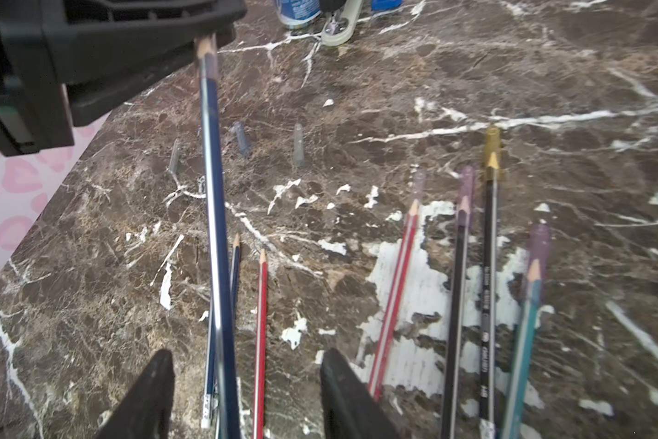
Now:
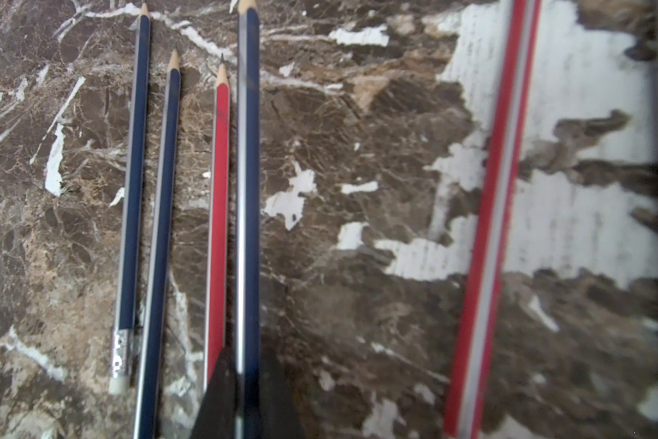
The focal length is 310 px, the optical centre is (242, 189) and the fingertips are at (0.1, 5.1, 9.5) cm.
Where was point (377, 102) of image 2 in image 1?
[338, 286]
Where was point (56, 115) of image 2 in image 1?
[166, 256]
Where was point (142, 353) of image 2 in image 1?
[218, 408]
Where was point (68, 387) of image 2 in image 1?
[176, 424]
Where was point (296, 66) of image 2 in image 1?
[301, 256]
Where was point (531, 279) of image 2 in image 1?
[395, 389]
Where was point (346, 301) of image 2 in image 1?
[317, 391]
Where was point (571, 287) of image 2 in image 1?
[409, 394]
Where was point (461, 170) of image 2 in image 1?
[371, 330]
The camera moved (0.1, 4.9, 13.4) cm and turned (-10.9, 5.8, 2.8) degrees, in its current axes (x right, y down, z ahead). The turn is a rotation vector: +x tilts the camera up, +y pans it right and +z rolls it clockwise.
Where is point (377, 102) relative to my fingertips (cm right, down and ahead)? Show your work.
Same point in image 1: (338, 286)
Lens distortion: small, but non-square pixels can throw off triangulation
Estimated depth: about 11.4 cm
Right of the camera: about 5.0 cm
Down from the camera: about -3.0 cm
Offset = (right, down, depth) - fingertips = (5.0, -3.0, 11.4) - (0.1, 5.1, 9.5) = (4.9, -8.1, 1.9) cm
Between the fingers? no
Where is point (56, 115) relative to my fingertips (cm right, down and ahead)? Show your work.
Same point in image 1: (166, 256)
Lens distortion: small, but non-square pixels can throw off triangulation
Estimated depth: about 18.1 cm
Right of the camera: about -10.9 cm
Down from the camera: about -4.0 cm
Offset = (right, down, depth) - fingertips = (-10.9, -4.0, 18.1) - (0.1, 5.1, 9.5) = (-11.0, -9.1, 8.6) cm
Between the fingers? no
